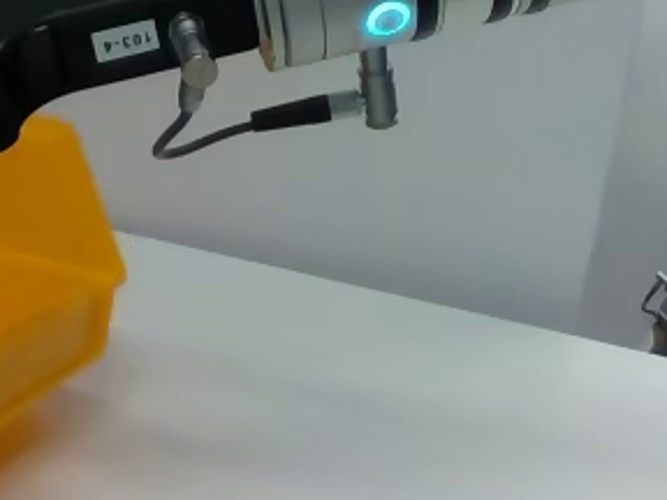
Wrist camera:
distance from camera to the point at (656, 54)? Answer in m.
2.485 metres
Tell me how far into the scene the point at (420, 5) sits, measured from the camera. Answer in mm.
433 millimetres
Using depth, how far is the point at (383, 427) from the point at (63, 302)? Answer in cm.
18.0 centimetres
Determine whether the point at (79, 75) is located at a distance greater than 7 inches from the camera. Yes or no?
Yes
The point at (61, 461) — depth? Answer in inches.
22.2 inches
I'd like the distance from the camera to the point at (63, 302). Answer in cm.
55.1 centimetres
